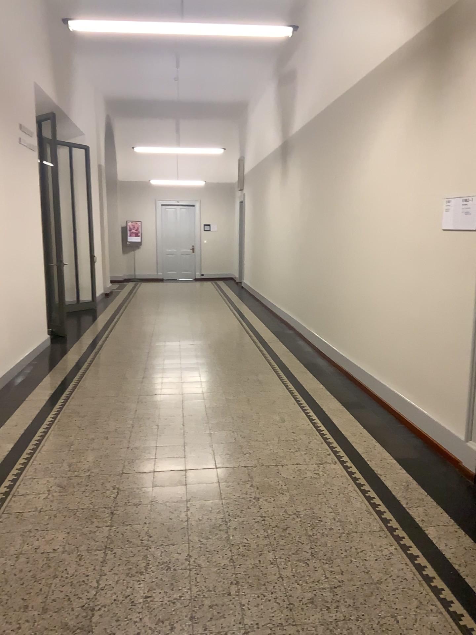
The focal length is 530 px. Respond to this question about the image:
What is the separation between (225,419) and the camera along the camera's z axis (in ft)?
13.9

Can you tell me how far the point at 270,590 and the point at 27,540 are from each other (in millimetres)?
1222

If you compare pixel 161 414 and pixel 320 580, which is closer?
pixel 320 580

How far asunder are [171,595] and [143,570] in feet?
0.71

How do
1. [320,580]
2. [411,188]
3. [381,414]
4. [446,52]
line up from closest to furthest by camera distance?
[320,580]
[446,52]
[411,188]
[381,414]

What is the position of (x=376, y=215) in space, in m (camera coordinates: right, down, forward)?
(1.28, -0.87, 4.82)

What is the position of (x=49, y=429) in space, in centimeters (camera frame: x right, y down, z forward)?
(-142, 90, 400)

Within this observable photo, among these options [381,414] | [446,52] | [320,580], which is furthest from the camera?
[381,414]

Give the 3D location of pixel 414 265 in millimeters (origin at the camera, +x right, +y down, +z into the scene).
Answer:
(1363, -347, 4062)

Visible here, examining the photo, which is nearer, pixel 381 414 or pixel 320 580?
pixel 320 580

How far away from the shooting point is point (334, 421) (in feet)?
13.8

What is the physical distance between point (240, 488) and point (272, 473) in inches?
11.2

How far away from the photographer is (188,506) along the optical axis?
2.93 metres

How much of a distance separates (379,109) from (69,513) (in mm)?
4094

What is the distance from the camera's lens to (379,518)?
280 centimetres

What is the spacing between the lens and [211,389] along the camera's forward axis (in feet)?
16.4

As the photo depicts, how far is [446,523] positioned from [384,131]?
3274 millimetres

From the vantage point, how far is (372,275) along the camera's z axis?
4.95 meters

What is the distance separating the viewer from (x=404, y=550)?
2.52 m

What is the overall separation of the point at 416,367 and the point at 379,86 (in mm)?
2528

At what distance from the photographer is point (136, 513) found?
9.33ft

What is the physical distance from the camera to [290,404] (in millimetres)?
4609
